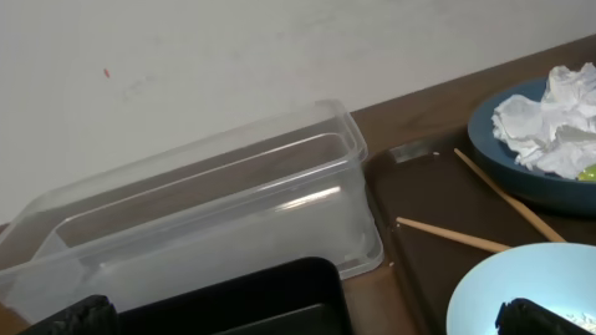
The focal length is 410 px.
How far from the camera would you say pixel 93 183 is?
415mm

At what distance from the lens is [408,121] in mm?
535

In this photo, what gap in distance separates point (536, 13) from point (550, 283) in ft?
1.661

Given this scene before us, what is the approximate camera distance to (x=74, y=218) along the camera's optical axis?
0.414 meters

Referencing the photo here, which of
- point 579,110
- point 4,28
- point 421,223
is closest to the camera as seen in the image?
point 421,223

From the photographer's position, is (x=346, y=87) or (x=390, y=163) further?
(x=346, y=87)

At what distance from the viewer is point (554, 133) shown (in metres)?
0.371

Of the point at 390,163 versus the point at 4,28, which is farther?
the point at 4,28

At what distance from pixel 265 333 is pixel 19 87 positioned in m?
0.497

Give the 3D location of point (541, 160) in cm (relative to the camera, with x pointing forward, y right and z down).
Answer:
(34.5, 21.3, -0.7)

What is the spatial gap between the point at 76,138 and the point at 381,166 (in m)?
0.444

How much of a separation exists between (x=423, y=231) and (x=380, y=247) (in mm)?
41

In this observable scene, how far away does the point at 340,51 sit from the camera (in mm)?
583

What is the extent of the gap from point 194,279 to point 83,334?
24.8 centimetres

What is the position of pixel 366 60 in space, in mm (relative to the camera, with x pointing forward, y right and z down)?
(592, 100, -156)

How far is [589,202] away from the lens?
0.284 m

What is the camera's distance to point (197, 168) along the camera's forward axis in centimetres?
42.3

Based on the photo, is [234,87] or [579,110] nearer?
[579,110]

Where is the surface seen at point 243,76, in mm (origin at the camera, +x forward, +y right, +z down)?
(585, -78, -130)

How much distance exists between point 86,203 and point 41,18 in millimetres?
277

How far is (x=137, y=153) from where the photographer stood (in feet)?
2.025

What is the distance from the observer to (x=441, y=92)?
1.920 ft

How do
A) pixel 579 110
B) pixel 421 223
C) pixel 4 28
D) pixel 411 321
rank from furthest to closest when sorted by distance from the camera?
pixel 4 28, pixel 579 110, pixel 421 223, pixel 411 321
